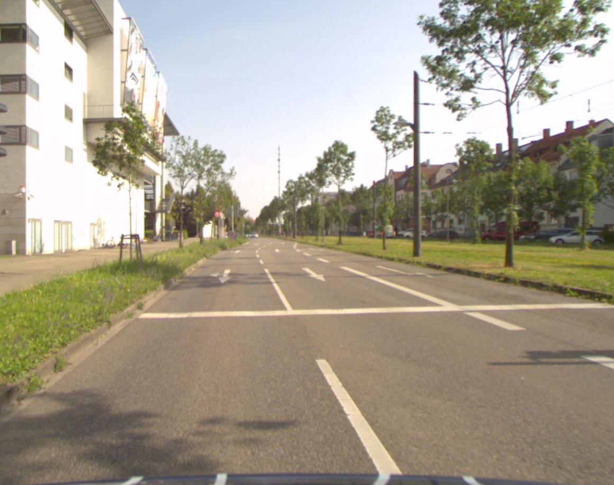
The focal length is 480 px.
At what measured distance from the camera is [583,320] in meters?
9.05

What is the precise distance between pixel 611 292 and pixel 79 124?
33371 millimetres

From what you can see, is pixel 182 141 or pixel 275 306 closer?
pixel 275 306

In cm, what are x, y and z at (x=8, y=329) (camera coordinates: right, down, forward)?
(-437, 127, 638)

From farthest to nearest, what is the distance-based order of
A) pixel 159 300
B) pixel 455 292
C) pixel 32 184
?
pixel 32 184 → pixel 455 292 → pixel 159 300

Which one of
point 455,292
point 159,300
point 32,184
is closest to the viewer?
point 159,300

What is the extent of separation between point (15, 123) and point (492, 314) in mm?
26085

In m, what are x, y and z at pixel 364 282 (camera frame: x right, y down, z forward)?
(1.54, 1.17, 14.70)

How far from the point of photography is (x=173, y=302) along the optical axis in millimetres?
11191

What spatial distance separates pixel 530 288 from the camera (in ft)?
41.5

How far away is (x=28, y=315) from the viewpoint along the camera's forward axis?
735 centimetres

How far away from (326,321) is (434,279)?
24.6ft

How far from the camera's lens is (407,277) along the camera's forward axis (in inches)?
623

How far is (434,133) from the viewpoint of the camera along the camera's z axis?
2298 centimetres

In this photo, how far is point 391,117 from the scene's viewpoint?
1103 inches

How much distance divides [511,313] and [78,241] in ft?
102

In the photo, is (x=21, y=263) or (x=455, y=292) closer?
(x=455, y=292)

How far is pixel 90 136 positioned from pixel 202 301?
97.3 ft

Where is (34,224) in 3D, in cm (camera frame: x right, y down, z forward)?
(-1588, -106, 2554)

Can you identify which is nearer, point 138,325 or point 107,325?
point 107,325

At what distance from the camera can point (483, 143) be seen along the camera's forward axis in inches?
1660

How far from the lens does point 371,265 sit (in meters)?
20.6

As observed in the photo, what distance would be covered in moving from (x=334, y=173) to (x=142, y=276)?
28.3 meters
